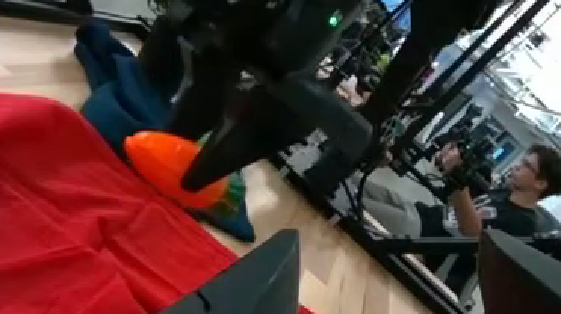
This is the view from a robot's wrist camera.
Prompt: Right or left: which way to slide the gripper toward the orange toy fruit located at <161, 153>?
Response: I'm going with left.

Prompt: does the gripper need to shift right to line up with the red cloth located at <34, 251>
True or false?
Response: False.

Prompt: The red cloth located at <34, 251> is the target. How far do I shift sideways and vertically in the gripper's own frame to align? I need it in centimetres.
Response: Move the gripper 20.2 cm left and 8.9 cm down.

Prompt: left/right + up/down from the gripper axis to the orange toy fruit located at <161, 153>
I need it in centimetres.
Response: Go 12.6 cm left and 3.5 cm down.

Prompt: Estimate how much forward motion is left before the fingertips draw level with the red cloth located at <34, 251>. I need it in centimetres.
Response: The red cloth located at <34, 251>: 15.9 cm.

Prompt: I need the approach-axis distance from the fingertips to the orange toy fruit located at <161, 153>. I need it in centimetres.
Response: 18.2 cm from the fingertips.

